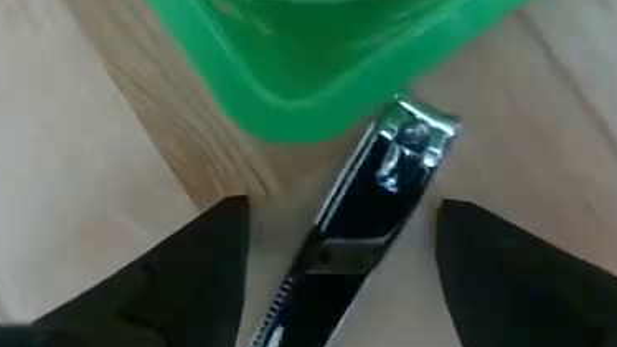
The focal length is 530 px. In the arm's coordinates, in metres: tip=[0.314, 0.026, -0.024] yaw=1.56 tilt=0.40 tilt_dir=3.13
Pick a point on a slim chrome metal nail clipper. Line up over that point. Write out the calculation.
Slim chrome metal nail clipper: at (340, 245)
Going straight down, the gripper lands at: (344, 215)
Offset right in the picture ≈ -0.002 m
Offset up in the picture ≈ -0.005 m
Picture right, in the arm's axes = (cos(yaw), sin(yaw)) = (cos(1.56), sin(1.56)) = (0.011, 1.000)
Picture up, in the arm's axes = (-sin(yaw), cos(yaw)) = (-1.000, 0.011)
Move = offset right × picture right + offset up × picture up = -0.002 × (0.011, 1.000) + (-0.005) × (-1.000, 0.011) = (0.005, -0.002) m
New position = tip + move = (0.314, 0.026) + (0.005, -0.002) = (0.319, 0.024) m
Distance to move = √(0.005² + (-0.002)²) = 0.005 m
Lined up before the move (within 0.02 m)? 0.005 < 0.02, so yes
